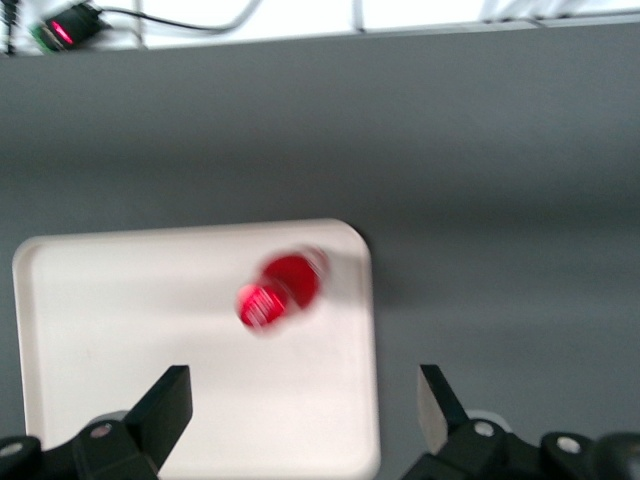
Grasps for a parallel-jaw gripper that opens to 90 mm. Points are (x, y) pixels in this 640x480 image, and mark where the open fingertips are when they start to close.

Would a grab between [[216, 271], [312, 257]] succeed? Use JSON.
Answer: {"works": false, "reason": "slips"}

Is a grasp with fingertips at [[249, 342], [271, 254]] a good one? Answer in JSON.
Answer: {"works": true}

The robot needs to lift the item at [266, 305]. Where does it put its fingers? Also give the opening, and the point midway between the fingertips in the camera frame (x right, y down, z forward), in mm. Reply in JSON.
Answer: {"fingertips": [[271, 247], [284, 351]], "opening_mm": 86, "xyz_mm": [-38, 48, 312]}

